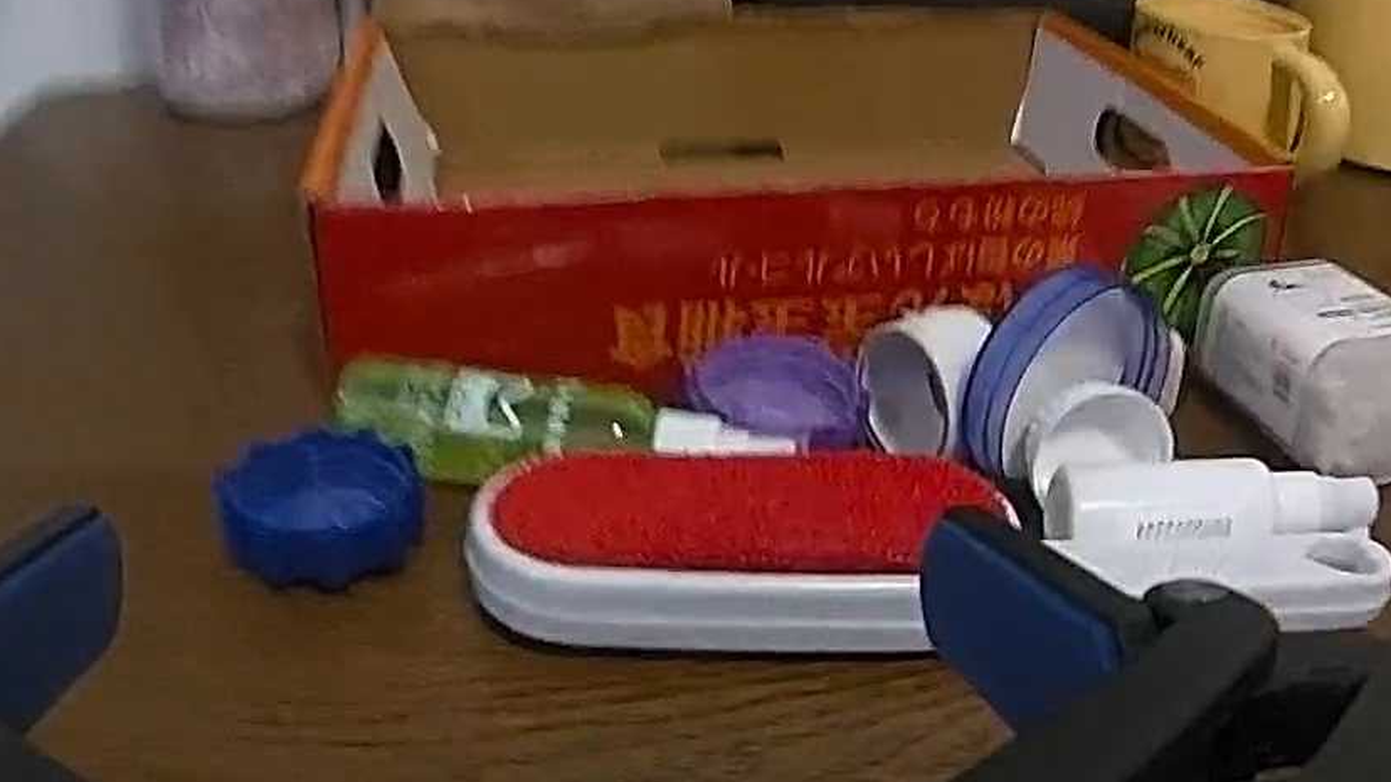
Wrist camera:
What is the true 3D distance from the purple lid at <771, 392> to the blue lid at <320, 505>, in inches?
5.3 in
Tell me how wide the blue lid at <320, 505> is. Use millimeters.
54 mm
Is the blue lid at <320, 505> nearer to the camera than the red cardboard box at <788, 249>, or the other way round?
The blue lid
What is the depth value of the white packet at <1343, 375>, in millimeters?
312 mm
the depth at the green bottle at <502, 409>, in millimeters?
340 mm
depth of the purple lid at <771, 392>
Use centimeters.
35.8 cm
